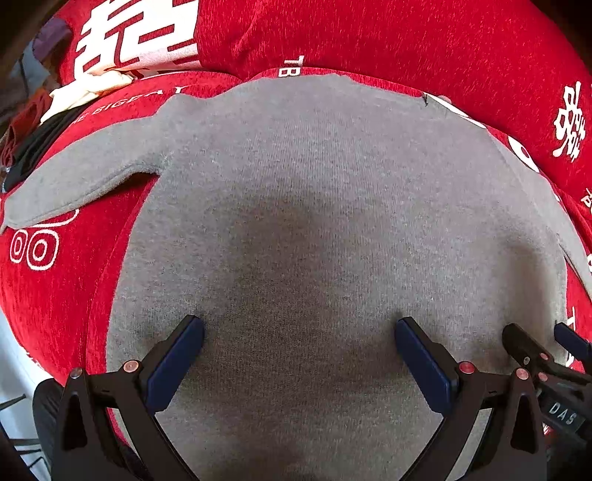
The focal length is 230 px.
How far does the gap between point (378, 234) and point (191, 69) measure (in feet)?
1.428

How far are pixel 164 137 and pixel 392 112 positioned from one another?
234mm

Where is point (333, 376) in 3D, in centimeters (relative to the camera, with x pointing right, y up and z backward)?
(1.7, -5.9, -9.8)

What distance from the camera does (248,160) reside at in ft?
0.487

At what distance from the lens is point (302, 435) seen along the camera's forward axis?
87 mm

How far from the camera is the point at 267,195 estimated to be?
0.444 ft

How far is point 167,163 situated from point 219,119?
0.070 meters

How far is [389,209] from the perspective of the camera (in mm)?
134

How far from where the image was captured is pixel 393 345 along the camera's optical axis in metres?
0.103

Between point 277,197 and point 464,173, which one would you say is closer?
point 277,197

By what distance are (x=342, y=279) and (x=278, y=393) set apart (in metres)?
0.066

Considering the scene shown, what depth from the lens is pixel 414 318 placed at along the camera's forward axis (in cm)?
10.7

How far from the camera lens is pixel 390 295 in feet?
0.369

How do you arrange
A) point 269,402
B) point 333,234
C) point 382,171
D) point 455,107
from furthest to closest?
point 455,107
point 382,171
point 333,234
point 269,402

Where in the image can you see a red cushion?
(407, 41)

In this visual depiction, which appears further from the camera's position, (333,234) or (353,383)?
(333,234)

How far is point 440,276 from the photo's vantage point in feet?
0.382

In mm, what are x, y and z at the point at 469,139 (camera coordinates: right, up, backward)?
(211, 138, -195)
